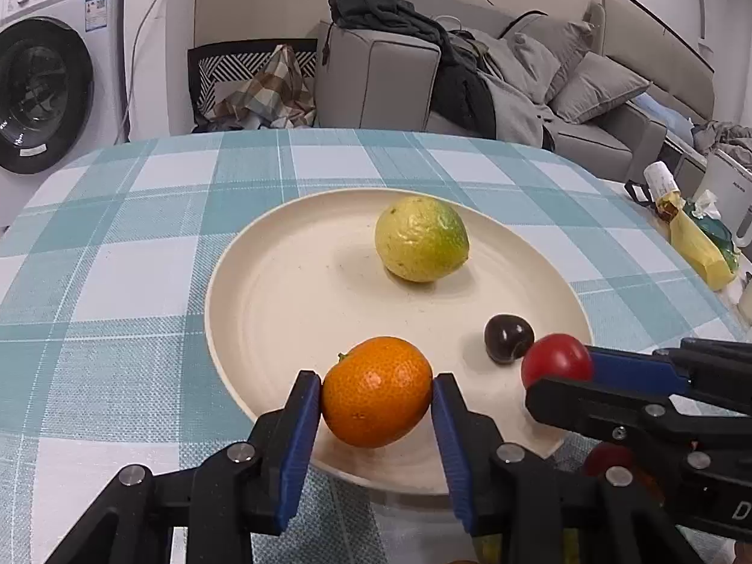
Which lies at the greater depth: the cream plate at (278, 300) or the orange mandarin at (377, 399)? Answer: The cream plate is further away.
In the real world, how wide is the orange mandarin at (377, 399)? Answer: About 4.0 cm, judging by the image.
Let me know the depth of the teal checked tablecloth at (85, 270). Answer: Roughly 18.8 cm.
